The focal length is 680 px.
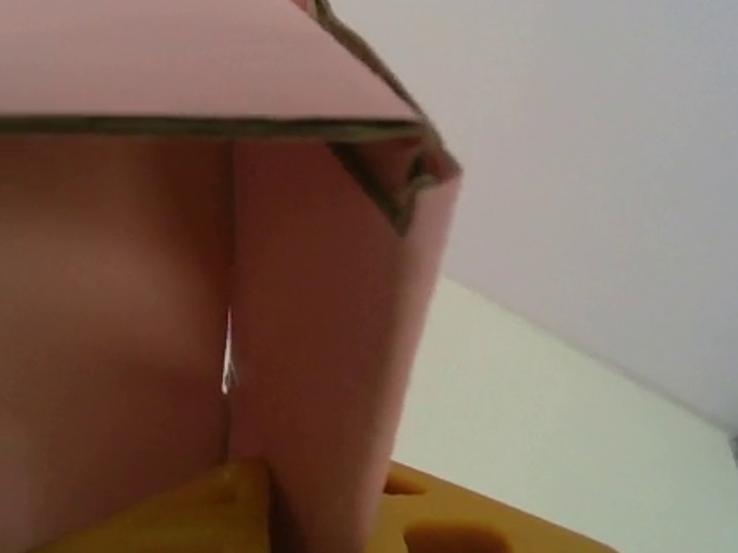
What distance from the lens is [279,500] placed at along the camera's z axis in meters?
0.08

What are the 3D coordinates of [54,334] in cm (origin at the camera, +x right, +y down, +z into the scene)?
(-5.2, 1.0, 10.8)

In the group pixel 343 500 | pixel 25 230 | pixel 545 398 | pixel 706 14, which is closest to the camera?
pixel 343 500

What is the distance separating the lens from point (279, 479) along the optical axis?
83 millimetres

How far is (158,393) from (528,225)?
0.41m

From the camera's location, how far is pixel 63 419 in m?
0.12

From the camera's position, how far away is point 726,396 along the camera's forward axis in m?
0.62

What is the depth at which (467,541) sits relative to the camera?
7.6 centimetres

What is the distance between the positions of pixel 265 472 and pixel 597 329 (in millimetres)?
522

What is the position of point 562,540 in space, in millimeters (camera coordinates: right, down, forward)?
(19, 27, 72)

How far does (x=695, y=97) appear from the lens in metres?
0.40

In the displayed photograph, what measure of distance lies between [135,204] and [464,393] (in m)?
0.39

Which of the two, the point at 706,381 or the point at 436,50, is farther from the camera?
the point at 706,381

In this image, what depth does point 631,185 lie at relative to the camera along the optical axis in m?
0.46

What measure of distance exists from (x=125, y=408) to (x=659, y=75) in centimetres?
37.3

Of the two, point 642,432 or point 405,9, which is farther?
point 642,432

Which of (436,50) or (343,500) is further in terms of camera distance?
(436,50)

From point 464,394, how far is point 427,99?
19.7 cm

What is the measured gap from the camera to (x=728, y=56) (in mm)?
381

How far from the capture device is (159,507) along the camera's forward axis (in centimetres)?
7.6

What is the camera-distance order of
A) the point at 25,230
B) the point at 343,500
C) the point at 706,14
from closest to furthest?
the point at 343,500, the point at 25,230, the point at 706,14

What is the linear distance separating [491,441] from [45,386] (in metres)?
0.38

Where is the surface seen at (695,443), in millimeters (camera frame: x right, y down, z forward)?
(281, 144, 619)
